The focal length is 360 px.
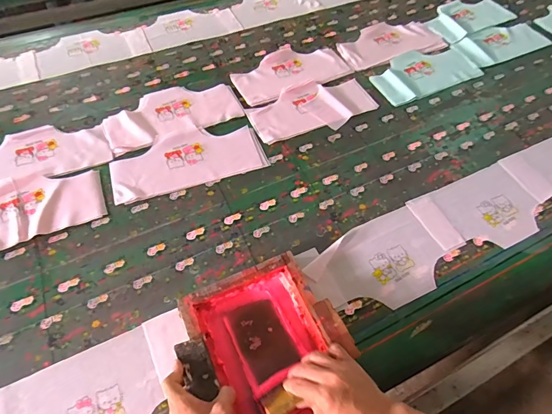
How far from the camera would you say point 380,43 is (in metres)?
1.03

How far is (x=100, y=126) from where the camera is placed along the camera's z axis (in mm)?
823

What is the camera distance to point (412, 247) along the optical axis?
682mm

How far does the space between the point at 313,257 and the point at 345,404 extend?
27.3 cm

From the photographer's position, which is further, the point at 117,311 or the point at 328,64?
the point at 328,64

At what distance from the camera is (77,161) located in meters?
0.77

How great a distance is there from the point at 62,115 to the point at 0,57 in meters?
0.32

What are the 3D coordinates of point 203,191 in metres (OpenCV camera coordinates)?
(-0.150, -0.033, 0.742)

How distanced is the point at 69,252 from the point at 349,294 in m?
0.51

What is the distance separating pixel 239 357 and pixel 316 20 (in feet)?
3.29

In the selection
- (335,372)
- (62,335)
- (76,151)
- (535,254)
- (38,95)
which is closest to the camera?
(335,372)

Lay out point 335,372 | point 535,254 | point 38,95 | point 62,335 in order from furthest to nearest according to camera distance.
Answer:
point 38,95 > point 535,254 > point 62,335 > point 335,372

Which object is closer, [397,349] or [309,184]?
[397,349]

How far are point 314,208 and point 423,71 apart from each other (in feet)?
1.79

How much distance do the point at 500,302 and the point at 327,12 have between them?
0.96 metres

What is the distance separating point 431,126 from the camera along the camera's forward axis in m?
0.86

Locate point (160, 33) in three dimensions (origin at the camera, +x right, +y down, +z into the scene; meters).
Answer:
(-0.336, -0.507, 1.050)

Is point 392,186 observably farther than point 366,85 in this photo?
No

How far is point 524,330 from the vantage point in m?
0.60

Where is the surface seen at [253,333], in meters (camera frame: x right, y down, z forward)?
(-0.037, 0.206, 0.589)

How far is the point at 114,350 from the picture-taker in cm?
56.6

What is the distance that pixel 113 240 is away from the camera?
2.228 ft

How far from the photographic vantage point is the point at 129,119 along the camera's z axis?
0.83 m
